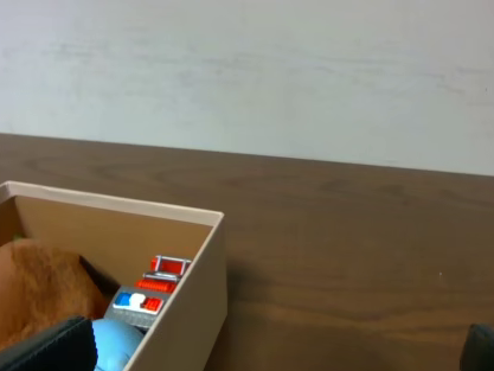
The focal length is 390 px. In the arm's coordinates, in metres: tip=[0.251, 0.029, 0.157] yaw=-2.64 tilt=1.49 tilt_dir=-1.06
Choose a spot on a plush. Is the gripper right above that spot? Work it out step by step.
Plush: at (29, 298)
Going straight down, the gripper lands: below the image
Offset right in the image ≈ -0.149 m
Offset up in the image ≈ 0.108 m
Image right, in the arm's axes = (cos(yaw), sin(yaw)) = (cos(-2.64), sin(-2.64)) = (-0.877, -0.481)
Image up, in the arm's axes = (-sin(yaw), cos(yaw)) = (0.481, -0.877)
Move = offset right × image right + offset up × image up = -0.149 × (-0.877, -0.481) + 0.108 × (0.481, -0.877) = (0.183, -0.023) m
Goal = tip + move = (0.251, 0.029) + (0.183, -0.023) = (0.434, 0.006) m
Distance to move = √(0.183² + (-0.023)²) = 0.184 m
Lined up (within 0.02 m)? 0.184 ≥ 0.02, so no
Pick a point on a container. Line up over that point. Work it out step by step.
Container: at (187, 311)
Going straight down, the gripper lands: below the image
Offset right in the image ≈ -0.051 m
Offset up in the image ≈ 0.100 m
Image right, in the arm's axes = (cos(yaw), sin(yaw)) = (cos(-2.64), sin(-2.64)) = (-0.877, -0.481)
Image up, in the arm's axes = (-sin(yaw), cos(yaw)) = (0.481, -0.877)
Move = offset right × image right + offset up × image up = -0.051 × (-0.877, -0.481) + 0.100 × (0.481, -0.877) = (0.093, -0.063) m
Goal = tip + move = (0.251, 0.029) + (0.093, -0.063) = (0.344, -0.034) m
Distance to move = √(0.093² + (-0.063)²) = 0.112 m
Lined up to begin with (within 0.02 m)? 0.112 ≥ 0.02, so no
